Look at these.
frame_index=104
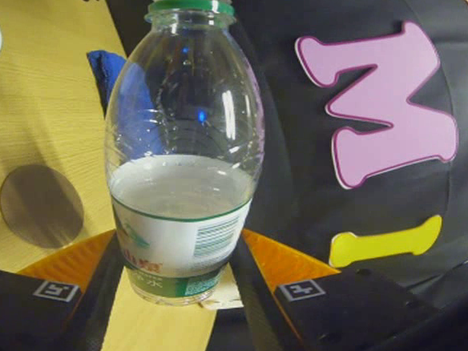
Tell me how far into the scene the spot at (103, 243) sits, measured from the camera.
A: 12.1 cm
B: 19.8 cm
A

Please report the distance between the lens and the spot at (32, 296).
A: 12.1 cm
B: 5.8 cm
B

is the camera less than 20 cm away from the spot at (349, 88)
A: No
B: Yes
A

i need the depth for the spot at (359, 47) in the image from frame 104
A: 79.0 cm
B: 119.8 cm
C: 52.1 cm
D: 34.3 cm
C

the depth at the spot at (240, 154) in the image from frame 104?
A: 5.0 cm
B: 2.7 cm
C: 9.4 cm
C

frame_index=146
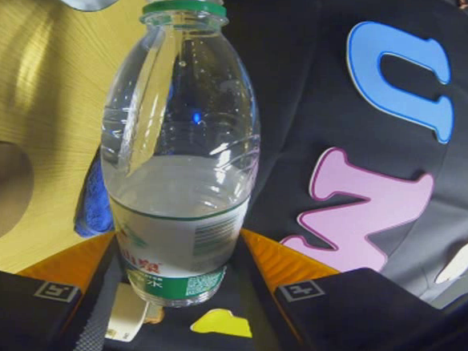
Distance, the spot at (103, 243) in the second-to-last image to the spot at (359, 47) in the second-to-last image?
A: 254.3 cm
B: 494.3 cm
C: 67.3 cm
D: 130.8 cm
C

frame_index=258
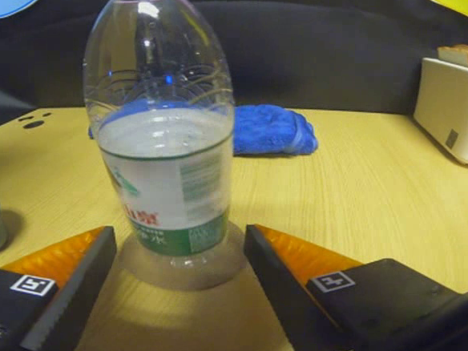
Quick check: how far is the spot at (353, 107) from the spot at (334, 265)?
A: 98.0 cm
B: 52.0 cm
B

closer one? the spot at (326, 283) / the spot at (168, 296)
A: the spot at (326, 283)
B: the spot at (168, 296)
A

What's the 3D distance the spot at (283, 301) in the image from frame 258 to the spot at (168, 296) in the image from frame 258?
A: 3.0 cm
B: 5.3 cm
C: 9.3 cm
C

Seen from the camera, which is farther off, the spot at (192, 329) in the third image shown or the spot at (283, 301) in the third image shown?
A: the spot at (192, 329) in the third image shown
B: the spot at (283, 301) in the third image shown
A

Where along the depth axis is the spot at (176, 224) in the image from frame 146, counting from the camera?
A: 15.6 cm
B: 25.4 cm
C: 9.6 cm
C

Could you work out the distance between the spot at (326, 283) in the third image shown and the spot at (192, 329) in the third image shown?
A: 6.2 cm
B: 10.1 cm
B

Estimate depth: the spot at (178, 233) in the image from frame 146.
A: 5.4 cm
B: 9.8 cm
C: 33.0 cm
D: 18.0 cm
B

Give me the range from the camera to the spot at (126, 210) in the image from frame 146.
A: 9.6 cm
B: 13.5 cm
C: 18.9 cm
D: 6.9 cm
A

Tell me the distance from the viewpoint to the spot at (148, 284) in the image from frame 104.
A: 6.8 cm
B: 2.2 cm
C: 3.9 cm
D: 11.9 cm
D

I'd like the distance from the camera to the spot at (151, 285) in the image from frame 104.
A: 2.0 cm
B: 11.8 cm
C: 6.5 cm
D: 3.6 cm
B

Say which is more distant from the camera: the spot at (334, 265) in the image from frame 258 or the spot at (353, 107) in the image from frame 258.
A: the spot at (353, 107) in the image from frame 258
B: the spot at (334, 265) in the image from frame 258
A

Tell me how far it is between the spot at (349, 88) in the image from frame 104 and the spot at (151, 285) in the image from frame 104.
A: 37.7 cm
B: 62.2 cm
B

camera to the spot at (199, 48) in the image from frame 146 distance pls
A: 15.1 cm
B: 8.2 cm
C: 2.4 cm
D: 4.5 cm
B

